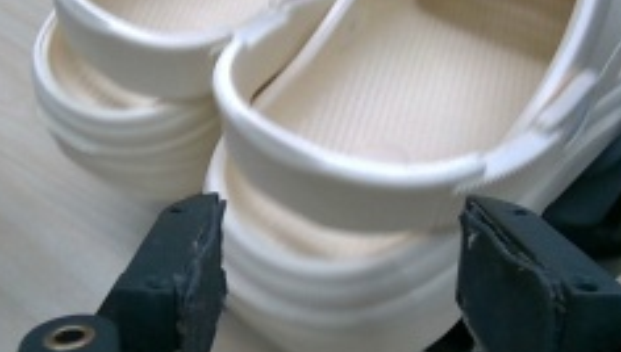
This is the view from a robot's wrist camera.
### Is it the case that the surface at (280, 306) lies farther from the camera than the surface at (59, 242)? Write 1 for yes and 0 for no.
0

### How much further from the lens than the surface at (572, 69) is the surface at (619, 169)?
It's 5.5 cm deeper.

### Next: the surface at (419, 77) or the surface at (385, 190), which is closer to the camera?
The surface at (385, 190) is closer to the camera.

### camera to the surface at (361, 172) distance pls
Somewhere near 15.6 cm.

